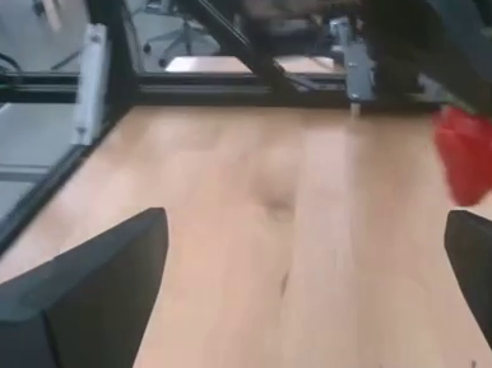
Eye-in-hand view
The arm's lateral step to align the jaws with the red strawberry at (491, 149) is 5.7 centimetres to the right.
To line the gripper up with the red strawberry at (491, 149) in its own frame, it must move 1.8 centimetres up.
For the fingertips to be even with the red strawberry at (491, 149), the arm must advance 2.1 centimetres.
